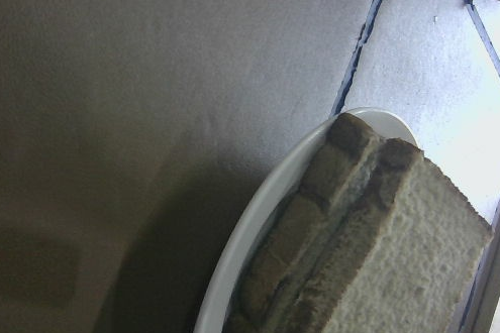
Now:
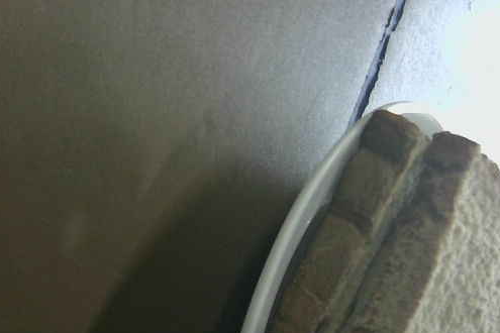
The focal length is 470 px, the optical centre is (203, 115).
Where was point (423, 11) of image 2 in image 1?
[392, 25]
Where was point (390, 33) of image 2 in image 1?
[362, 45]
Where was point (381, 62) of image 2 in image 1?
[354, 69]
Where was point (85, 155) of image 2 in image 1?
[119, 145]
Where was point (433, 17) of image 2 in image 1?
[401, 30]
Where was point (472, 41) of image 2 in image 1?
[438, 50]
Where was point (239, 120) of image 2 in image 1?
[237, 118]
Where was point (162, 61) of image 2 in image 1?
[176, 72]
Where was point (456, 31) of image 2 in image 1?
[422, 41]
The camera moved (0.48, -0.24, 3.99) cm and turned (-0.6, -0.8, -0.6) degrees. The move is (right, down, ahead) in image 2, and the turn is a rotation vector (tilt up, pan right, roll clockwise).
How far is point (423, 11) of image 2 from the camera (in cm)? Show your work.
In image 1: (392, 25)
Lens distortion: small
Without the rotation = (392, 25) rotated by (0.6, 0.8, 0.6) degrees = (401, 21)
Disparity in x = 401 - 423 = -22 px
Pixels from centre = 401 - 203 = 198 px
Depth = (focal length * move right - pixels from centre * move ahead) / disparity = (470 * 0.48 - 198 * 3.99) / (-22) = (225.6 - 790.02) / (-22) = -564.42 / (-22) = 25.7 cm
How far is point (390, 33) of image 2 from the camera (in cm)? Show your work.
In image 1: (362, 45)
Lens distortion: small
Without the rotation = (362, 45) rotated by (0.6, 0.8, 0.6) degrees = (370, 41)
Disparity in x = 370 - 390 = -20 px
Pixels from centre = 370 - 203 = 167 px
Depth = (focal length * move right - pixels from centre * move ahead) / disparity = (470 * 0.48 - 167 * 3.99) / (-20) = (225.6 - 666.33) / (-20) = -440.73 / (-20) = 22.0 cm
